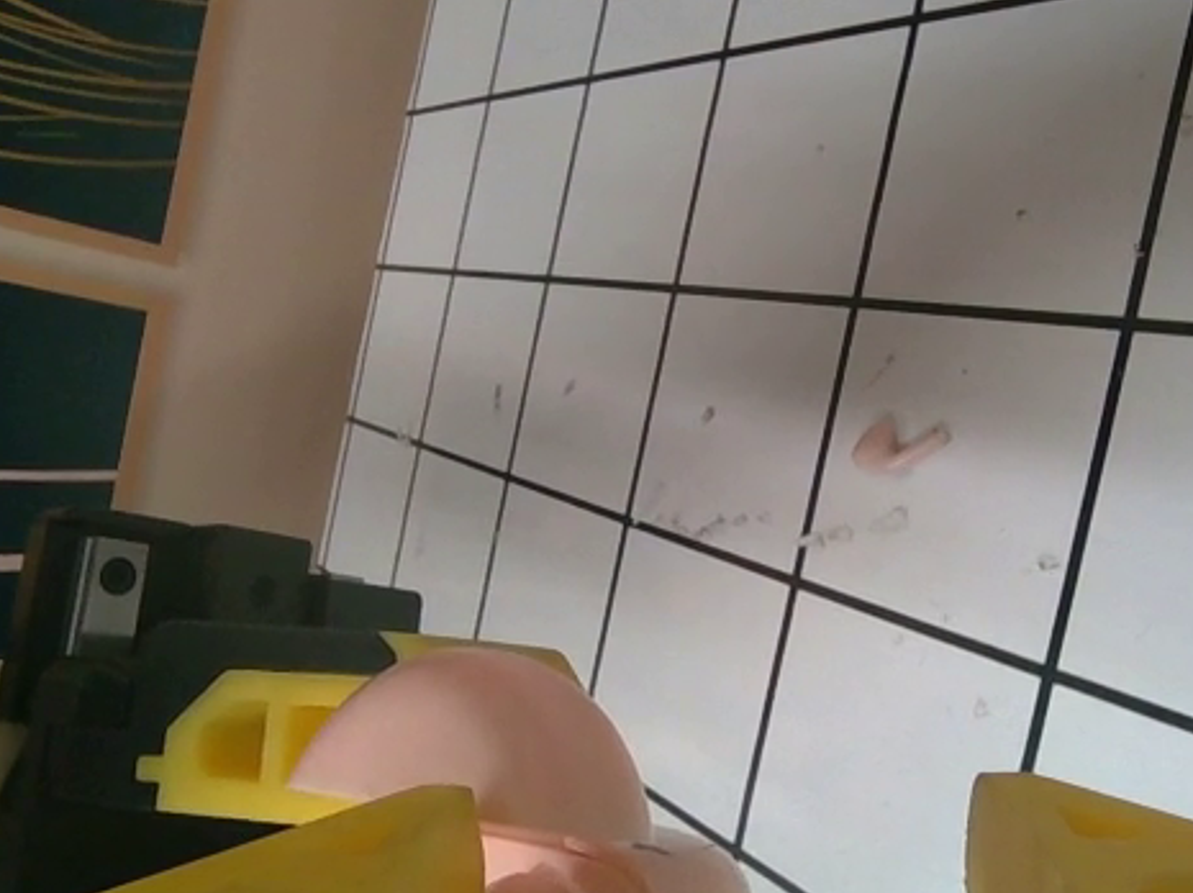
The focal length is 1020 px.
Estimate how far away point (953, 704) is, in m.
0.307
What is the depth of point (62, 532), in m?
0.163
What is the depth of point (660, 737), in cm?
40.1
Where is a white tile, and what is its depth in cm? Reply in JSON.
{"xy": [1022, 168], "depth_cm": 31.2}
